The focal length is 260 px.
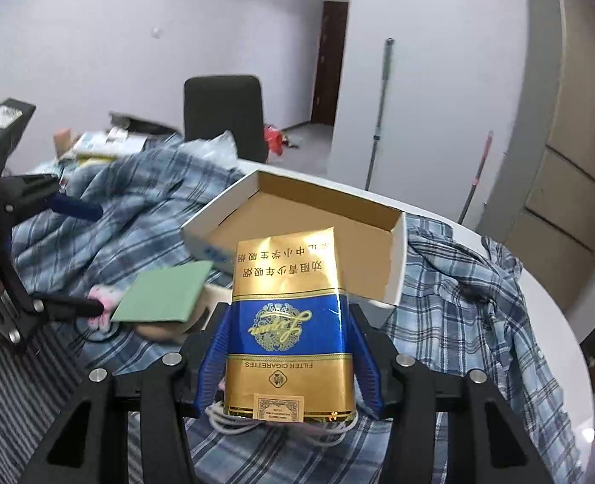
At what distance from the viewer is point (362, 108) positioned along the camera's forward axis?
123.2cm

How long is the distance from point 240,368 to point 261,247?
0.057 m

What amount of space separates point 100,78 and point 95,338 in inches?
66.34

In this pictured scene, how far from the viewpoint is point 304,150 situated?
2.932m

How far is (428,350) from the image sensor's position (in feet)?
0.705

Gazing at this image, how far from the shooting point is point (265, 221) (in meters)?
0.364

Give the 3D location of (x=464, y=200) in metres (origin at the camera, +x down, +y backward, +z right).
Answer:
(-0.225, -1.205, 0.915)

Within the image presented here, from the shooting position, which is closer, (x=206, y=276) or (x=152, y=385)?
(x=152, y=385)

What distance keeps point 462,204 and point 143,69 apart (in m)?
2.169

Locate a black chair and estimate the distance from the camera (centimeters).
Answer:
[225, 115], 101.1 centimeters

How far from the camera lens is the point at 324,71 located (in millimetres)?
3417

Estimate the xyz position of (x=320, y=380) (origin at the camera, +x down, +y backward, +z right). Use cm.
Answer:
(5.2, -8.9, 0.9)

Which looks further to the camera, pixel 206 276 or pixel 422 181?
pixel 422 181

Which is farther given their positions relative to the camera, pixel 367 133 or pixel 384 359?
pixel 367 133

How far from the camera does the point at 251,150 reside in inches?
46.29

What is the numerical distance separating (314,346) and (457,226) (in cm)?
47.2

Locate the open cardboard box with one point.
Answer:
(307, 226)

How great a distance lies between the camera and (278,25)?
224.7cm

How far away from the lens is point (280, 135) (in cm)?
252.6
